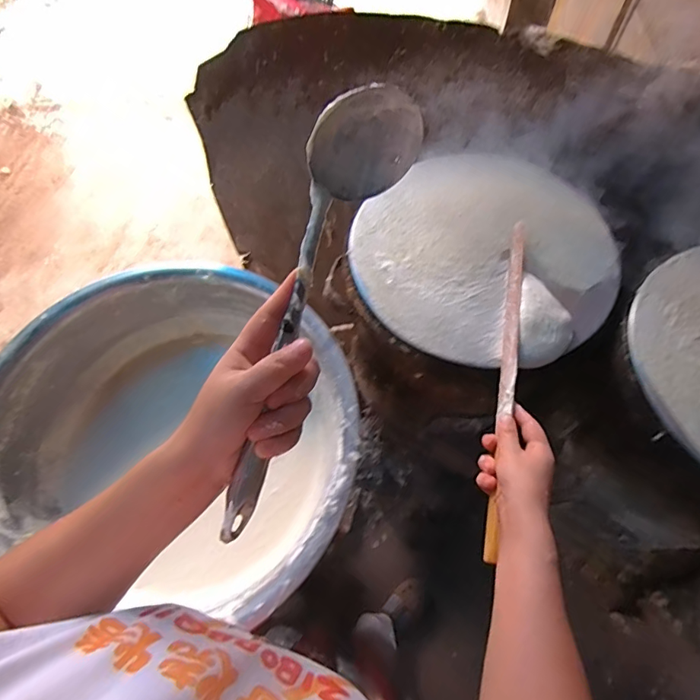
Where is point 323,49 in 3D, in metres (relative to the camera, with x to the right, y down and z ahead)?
(-0.045, -0.528, 0.767)

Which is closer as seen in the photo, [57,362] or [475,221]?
[475,221]

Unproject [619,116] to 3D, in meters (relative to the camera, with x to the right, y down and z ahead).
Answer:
(0.343, -0.297, 0.557)

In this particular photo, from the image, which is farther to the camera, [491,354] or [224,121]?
[224,121]

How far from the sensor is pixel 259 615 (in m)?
0.569

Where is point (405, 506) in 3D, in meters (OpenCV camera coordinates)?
(0.163, 0.447, 1.325)

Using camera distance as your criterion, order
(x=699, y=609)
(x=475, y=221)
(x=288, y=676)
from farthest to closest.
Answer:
(x=699, y=609), (x=475, y=221), (x=288, y=676)

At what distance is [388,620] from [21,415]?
0.921 meters

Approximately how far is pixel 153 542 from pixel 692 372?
0.613 meters

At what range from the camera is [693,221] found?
1.683ft

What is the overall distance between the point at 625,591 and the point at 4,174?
9.910 ft

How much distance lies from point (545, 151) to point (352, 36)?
399 mm

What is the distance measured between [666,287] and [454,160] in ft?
1.122

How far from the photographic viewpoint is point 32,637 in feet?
0.872

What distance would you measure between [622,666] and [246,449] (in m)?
1.321

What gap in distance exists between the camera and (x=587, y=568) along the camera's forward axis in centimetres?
125.3

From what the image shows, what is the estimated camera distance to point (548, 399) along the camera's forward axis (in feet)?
2.831

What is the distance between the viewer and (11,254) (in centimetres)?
193.1

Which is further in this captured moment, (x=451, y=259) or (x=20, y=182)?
(x=20, y=182)

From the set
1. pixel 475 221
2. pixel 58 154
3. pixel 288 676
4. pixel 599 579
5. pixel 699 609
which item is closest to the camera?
pixel 288 676

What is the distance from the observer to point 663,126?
0.499m

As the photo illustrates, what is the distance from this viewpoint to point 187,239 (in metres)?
1.966

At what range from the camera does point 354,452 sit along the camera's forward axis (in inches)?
25.38
